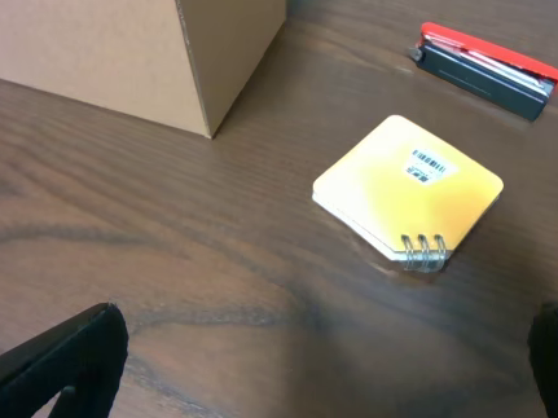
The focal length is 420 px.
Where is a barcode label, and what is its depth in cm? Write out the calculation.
Location: (427, 167)
Edges: (411, 156), (442, 177)
Size in the image = sqrt((442 - 411)**2 + (177 - 156)**2) = 37 px
Physical size ~ 2.1 cm
Depth = focal length * physical size / size in the image = 420 * 2.1 / 37 = 23.8 cm
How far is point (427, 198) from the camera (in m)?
0.226
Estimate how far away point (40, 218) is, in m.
0.223
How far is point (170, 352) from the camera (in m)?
0.188
